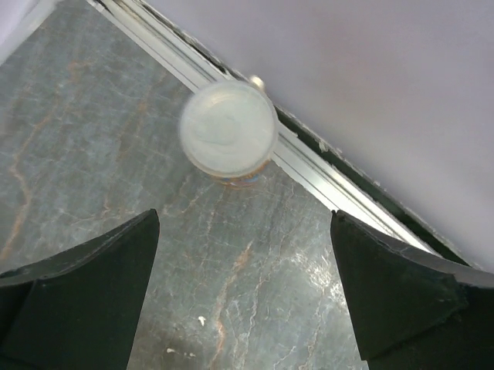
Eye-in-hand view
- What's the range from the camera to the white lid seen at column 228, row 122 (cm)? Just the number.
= 20.0
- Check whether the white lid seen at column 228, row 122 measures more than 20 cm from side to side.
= no
